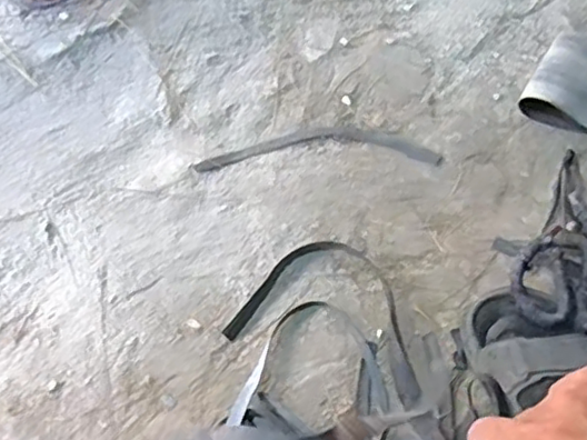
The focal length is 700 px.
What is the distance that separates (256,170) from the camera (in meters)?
0.784

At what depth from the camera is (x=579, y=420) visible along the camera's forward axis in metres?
0.296

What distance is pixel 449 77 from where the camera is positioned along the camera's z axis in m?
0.813

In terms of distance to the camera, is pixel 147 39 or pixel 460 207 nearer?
pixel 460 207

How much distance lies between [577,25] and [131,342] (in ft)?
2.042

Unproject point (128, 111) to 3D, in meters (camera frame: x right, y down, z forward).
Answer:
(-0.195, -0.127, 0.840)

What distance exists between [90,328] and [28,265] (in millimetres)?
116

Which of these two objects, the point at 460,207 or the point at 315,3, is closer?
the point at 460,207

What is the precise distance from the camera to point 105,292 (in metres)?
0.736

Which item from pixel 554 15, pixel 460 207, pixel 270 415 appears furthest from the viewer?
pixel 554 15

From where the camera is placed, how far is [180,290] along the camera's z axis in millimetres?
725

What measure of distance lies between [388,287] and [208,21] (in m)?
0.416

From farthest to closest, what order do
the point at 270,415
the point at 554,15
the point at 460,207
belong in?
the point at 554,15
the point at 460,207
the point at 270,415

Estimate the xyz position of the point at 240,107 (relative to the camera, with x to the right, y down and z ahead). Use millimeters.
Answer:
(-61, -132, 828)

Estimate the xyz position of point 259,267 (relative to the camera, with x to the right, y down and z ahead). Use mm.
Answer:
(-35, 49, 725)

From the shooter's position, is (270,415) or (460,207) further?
(460,207)

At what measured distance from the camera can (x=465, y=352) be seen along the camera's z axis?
0.643m

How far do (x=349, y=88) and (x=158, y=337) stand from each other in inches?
14.17

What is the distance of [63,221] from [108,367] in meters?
0.186

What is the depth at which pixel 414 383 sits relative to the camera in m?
0.642

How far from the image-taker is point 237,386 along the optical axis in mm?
668

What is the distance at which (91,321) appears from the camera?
720 mm

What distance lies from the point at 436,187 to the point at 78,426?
437 millimetres
